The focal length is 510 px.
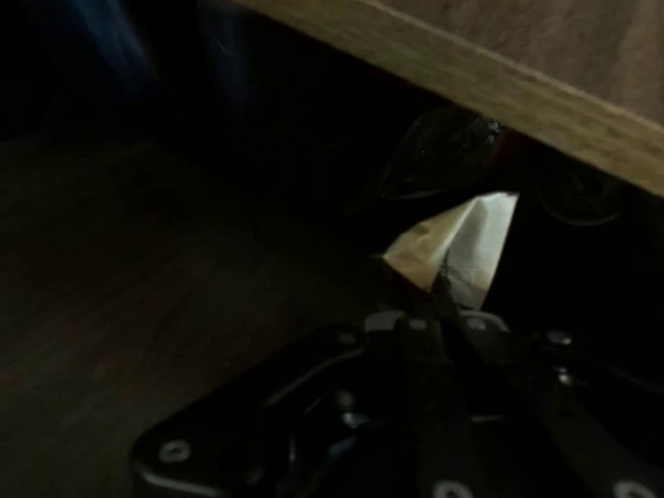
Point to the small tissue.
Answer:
[487, 243]

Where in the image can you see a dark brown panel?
[86,312]

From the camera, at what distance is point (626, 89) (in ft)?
0.363

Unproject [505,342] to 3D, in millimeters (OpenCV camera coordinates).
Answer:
(39, 21, 114)

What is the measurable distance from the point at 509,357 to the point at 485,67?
0.212 feet

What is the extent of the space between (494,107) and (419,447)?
84mm

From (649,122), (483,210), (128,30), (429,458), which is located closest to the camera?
(429,458)

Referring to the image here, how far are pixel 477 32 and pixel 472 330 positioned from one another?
0.069 meters

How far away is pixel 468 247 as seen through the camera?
151 mm

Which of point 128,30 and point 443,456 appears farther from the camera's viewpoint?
point 128,30

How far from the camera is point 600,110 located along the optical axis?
0.111 meters

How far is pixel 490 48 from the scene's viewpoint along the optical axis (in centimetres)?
11.4

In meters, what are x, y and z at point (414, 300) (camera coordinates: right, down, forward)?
(0.023, 0.015, 0.144)

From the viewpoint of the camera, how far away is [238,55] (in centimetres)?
29.5

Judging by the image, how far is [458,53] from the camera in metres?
0.116

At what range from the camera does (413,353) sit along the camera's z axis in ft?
0.356

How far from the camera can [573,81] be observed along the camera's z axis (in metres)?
0.111

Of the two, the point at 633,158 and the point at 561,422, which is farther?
the point at 633,158

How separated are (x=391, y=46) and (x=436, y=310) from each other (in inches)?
2.72
